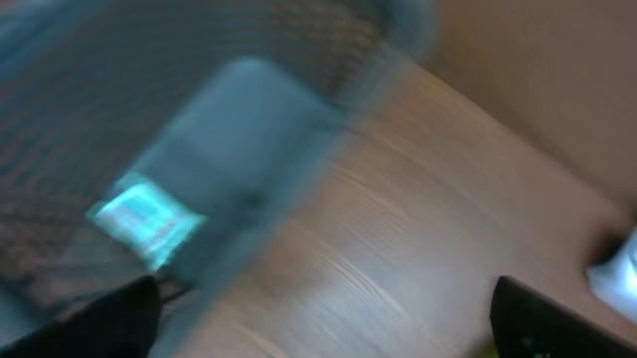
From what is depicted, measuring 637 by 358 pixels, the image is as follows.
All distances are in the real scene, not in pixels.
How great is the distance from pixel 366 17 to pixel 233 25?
20.4cm

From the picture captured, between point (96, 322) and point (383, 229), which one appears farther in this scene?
point (383, 229)

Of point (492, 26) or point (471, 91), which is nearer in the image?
point (492, 26)

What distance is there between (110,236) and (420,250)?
460mm

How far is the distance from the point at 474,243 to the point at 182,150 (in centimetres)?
49.4

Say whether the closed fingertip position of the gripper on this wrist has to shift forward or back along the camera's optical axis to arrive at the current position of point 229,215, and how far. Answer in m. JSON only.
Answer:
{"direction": "forward", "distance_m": 0.391}

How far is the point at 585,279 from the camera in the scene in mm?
520

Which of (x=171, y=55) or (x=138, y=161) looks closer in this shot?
(x=171, y=55)

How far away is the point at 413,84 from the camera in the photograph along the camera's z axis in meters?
0.605

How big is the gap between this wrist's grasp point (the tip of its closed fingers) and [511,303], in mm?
51

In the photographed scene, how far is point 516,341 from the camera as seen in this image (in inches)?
3.01

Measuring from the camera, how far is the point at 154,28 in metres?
0.400

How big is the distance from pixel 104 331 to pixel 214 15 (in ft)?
1.604

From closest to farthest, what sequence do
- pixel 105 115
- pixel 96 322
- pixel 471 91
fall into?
1. pixel 96 322
2. pixel 105 115
3. pixel 471 91

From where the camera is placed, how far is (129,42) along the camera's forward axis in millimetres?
382

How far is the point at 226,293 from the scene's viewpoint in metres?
0.485

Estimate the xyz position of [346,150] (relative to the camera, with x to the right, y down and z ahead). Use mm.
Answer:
(47, -51, 559)

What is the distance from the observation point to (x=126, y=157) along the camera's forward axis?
48.0 cm

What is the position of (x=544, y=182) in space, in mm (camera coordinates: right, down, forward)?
(397, 4, 565)

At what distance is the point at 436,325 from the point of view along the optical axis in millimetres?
489

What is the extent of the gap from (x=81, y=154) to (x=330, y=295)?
0.393 m

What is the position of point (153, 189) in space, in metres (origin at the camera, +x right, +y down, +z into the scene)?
(-0.251, 0.014, 0.488)

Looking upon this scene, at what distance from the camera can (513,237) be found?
53.4 centimetres

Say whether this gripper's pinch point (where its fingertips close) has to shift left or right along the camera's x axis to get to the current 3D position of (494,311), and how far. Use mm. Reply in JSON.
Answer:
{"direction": "right", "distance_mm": 49}

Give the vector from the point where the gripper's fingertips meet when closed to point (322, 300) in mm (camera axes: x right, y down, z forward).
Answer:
(6, 149, 394)

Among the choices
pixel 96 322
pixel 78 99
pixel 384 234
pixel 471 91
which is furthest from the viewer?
pixel 471 91

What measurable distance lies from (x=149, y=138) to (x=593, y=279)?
0.731m
